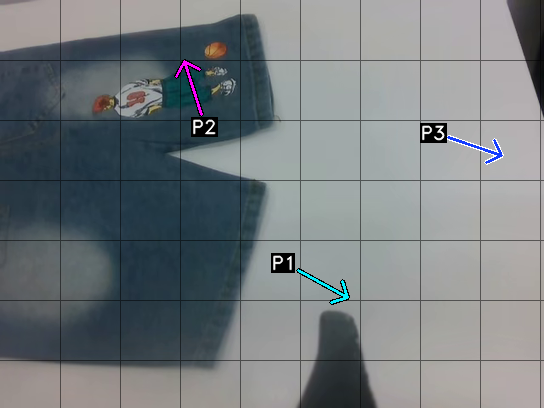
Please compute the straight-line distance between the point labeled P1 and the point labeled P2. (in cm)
34.4 centimetres

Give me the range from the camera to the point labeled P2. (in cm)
61.4 centimetres

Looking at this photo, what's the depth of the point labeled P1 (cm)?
44.7 centimetres

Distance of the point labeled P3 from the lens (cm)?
49.2 centimetres

